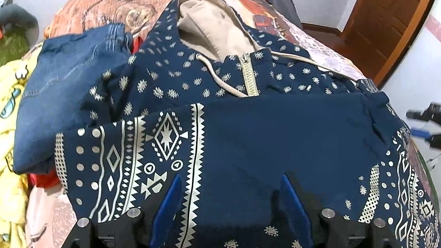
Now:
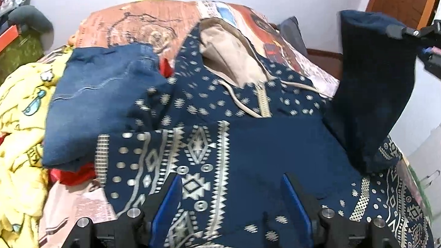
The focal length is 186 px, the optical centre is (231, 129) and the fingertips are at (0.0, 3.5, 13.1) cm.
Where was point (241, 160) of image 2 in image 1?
[219, 153]
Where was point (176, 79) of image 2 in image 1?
[135, 57]
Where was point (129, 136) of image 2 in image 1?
[83, 133]
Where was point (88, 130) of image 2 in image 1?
[49, 128]
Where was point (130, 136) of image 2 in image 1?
[85, 133]
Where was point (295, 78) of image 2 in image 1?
[289, 48]
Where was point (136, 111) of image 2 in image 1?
[90, 102]
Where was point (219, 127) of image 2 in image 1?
[192, 112]
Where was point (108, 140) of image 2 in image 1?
[62, 140]
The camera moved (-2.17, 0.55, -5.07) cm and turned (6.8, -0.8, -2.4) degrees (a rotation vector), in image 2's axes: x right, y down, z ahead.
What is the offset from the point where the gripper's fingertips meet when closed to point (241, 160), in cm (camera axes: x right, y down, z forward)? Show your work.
Match in image 1: (219, 153)
Lens distortion: small
With the camera's turn undone = (219, 153) rotated by (-6.8, 0.8, 2.4) degrees = (220, 175)
Parallax in x = 220 - 241 = -21 px
Pixels from centre = 220 - 231 = -11 px
Depth = (focal length × move right - pixels from centre × move ahead) / parallax = (186 × (-2.17) - (-11) × (-5.07)) / (-21) = (-403.62 - 55.77) / (-21) = -459.39 / (-21) = 21.9 cm
Right of the camera = (x - centre x) × depth / focal length = (241 - 231) × 21.9 / 186 = 1.2 cm
Down from the camera = (y - centre y) × depth / focal length = (160 - 129) × 21.9 / 186 = 3.6 cm
From the fingertips = (right, down, depth) - fingertips = (1.2, 3.6, 21.9) - (0.0, 3.5, 13.1) = (1.2, 0.1, 8.8) cm
Between the fingers? no
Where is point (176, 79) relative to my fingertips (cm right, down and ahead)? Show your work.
Match in image 1: (135, 57)
Lens distortion: too large to triangulate
Depth ≈ 22.3 cm
Right of the camera ≈ -7.1 cm
Down from the camera ≈ -6.3 cm
From the fingertips = (right, down, depth) - fingertips = (-7.1, -6.3, 22.3) - (0.0, 3.5, 13.1) = (-7.1, -9.8, 9.2) cm
Between the fingers? no
